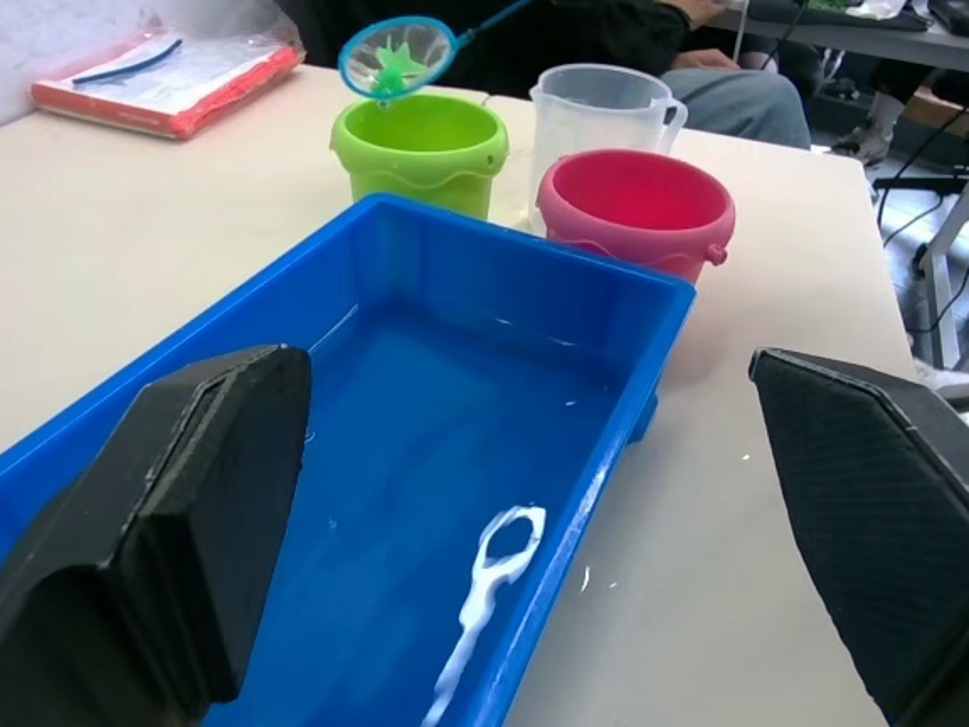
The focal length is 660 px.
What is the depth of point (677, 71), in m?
0.950
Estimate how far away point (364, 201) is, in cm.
38.1
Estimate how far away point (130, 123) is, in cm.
62.7
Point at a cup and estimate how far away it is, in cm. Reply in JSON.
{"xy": [404, 135], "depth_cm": 49.3}
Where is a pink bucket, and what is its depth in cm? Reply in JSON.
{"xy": [645, 209], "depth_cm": 43.7}
